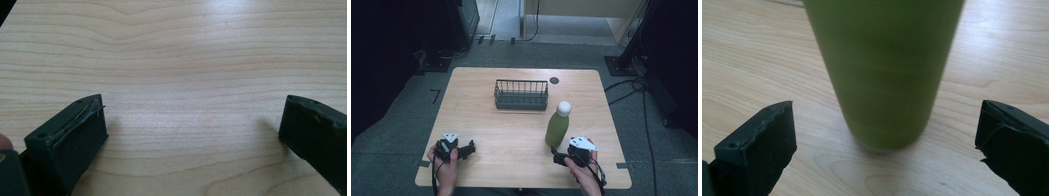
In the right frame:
What depth does the camera see the surface at (811, 122) at? (in mm) Answer: approx. 185 mm
I'd like the distance from the camera to the bottle at pixel (886, 63). (in mm) Answer: approx. 92 mm
i need the depth for the surface at (769, 68)
(in mm) Answer: approx. 229 mm
Which of the surface at (986, 106) and the surface at (931, 167) is the camera farther from? Answer: the surface at (931, 167)
Tell me the distance between the camera and the surface at (911, 43). (in mm) Answer: approx. 86 mm
Would you say the surface at (881, 29) lies more than 50 mm from where the camera is? Answer: yes
If you measured straight from the bottle at pixel (886, 63) to the surface at (769, 68) with a ruler, what would you get? (in mm) Answer: approx. 185 mm
